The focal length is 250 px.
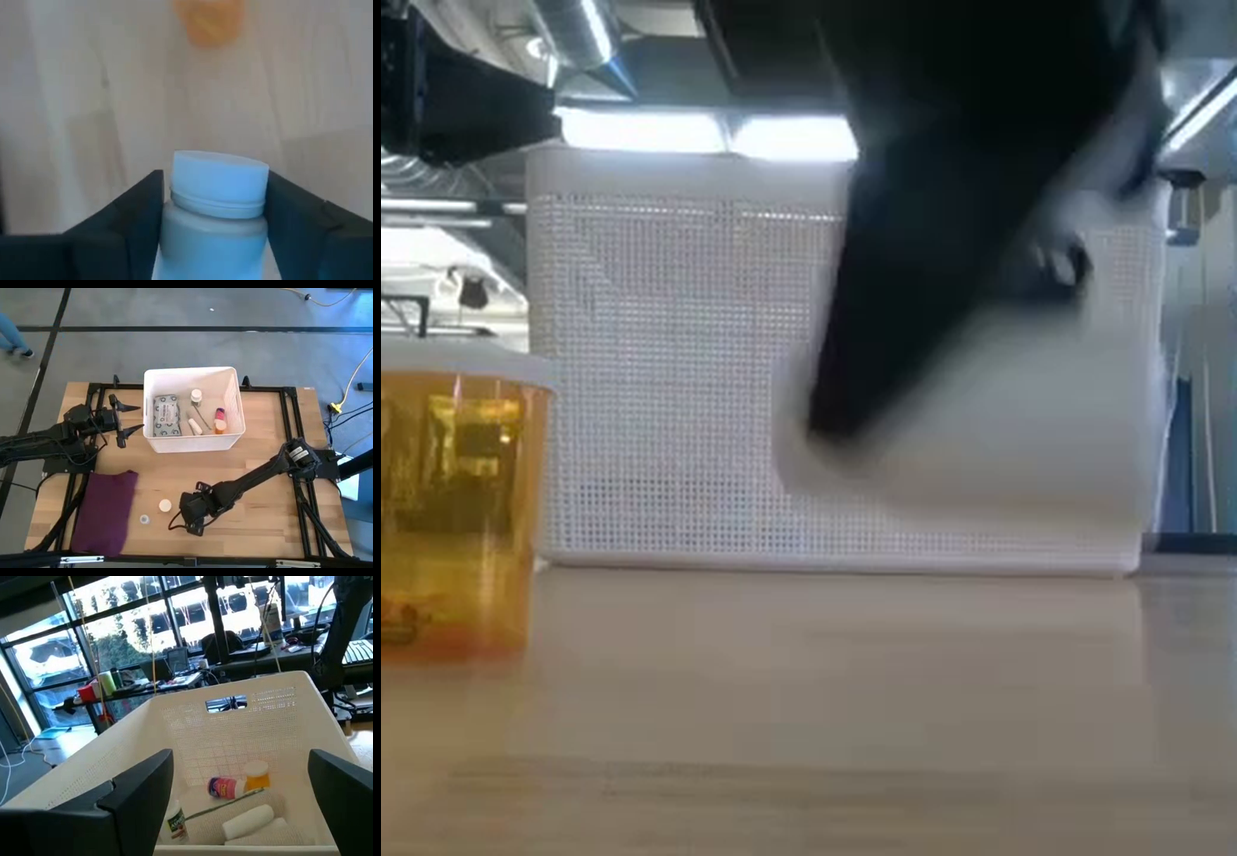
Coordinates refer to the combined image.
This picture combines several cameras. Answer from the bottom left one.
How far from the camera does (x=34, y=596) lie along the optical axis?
12.100ft

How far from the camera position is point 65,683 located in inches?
165.50

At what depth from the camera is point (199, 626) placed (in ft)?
10.773

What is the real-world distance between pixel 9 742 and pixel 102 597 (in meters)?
2.481

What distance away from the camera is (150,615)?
11.201ft

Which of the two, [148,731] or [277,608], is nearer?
[148,731]

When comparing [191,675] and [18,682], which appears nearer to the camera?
[191,675]

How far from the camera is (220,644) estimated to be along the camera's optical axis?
1155mm

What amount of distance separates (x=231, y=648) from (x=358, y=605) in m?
0.758

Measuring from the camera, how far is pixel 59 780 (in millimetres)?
315

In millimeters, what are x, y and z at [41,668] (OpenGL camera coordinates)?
(-2284, 758, -4225)

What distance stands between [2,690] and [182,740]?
440.3 centimetres

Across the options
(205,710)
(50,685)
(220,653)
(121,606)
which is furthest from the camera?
(50,685)

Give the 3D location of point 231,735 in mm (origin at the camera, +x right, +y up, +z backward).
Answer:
(90, -39, -486)

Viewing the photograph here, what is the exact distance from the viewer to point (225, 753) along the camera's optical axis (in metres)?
0.502

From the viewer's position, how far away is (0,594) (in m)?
3.729

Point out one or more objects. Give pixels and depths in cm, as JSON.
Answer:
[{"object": "white roll", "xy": [247, 820], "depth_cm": 36.5}]

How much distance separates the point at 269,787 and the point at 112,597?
12.005 ft
